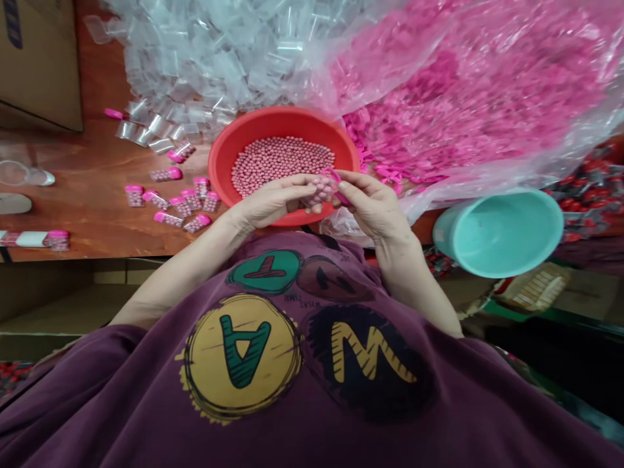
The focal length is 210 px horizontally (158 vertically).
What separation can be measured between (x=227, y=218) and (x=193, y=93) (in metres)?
0.484

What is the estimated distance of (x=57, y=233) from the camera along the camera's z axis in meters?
0.424

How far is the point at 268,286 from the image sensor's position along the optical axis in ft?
0.623

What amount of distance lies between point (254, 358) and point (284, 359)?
21mm

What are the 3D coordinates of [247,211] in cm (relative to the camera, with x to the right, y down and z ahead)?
(-8.4, -3.9, 25.5)

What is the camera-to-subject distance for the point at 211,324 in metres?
0.140

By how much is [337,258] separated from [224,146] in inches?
14.77

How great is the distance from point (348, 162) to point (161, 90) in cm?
46.6

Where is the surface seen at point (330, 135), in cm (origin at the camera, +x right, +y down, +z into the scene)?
(3.8, -29.1, 46.4)

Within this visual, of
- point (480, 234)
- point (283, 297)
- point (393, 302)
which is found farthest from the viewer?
point (480, 234)

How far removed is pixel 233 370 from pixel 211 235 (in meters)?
0.194

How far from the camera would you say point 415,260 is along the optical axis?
0.303 m

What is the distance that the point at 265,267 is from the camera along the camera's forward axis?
8.43 inches

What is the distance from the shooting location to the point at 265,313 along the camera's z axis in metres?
0.173

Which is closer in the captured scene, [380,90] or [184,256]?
[184,256]

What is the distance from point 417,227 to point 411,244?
1.493 ft

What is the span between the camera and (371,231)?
0.311 meters

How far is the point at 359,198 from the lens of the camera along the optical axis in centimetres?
28.3

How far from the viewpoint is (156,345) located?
13.1 centimetres

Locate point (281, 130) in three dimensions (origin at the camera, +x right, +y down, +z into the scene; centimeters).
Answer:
(-7.2, -32.4, 46.9)

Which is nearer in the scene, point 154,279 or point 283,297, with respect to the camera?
point 283,297

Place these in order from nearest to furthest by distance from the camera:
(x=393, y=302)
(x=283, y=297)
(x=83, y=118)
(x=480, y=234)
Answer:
(x=283, y=297) < (x=393, y=302) < (x=83, y=118) < (x=480, y=234)

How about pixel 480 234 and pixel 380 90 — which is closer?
pixel 380 90
